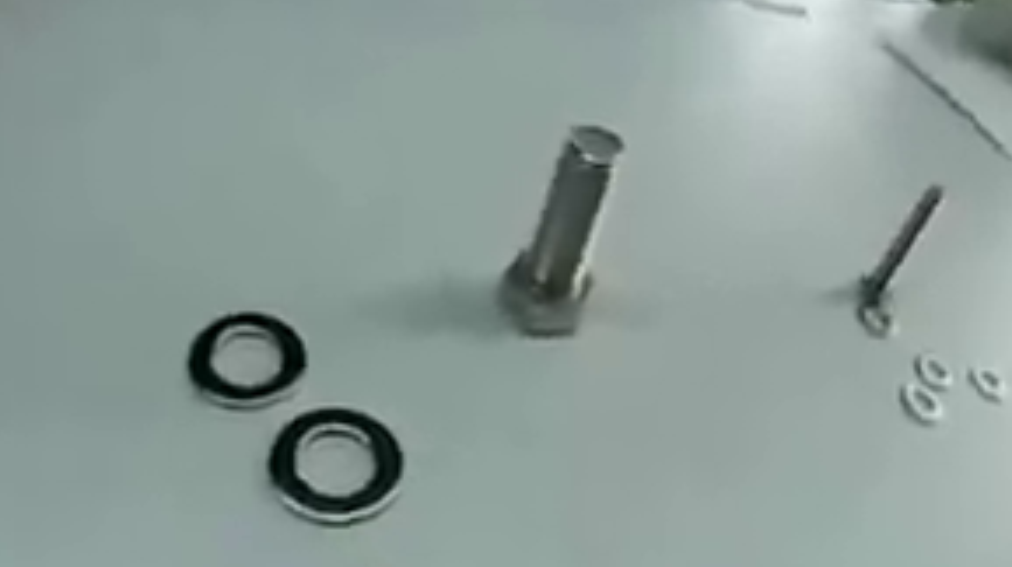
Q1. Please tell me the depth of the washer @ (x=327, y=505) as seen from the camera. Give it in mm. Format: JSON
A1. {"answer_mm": 185}

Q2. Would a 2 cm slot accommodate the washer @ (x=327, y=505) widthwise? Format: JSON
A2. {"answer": false}

